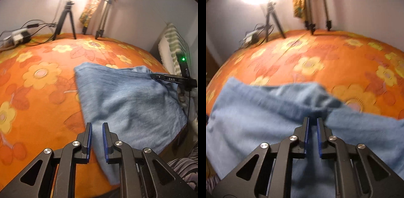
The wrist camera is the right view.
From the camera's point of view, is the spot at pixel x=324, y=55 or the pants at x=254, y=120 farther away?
the spot at pixel x=324, y=55
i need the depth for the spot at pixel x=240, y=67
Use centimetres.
29.4 cm
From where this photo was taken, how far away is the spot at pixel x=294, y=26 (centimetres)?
37.5 cm
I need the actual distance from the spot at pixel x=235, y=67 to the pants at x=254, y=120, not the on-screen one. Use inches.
13.0 in
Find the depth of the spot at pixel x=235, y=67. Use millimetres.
311 mm
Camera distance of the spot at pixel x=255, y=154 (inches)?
2.3 in
